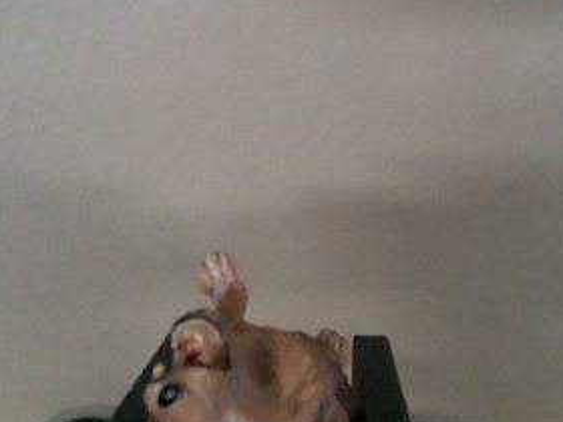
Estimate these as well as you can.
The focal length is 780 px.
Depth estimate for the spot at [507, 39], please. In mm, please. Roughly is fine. 210
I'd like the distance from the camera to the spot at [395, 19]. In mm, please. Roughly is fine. 211
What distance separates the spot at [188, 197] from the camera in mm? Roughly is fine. 236
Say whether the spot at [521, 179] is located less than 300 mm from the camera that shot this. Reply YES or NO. YES
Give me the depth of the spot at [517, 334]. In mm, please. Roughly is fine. 246
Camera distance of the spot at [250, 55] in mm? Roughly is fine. 218
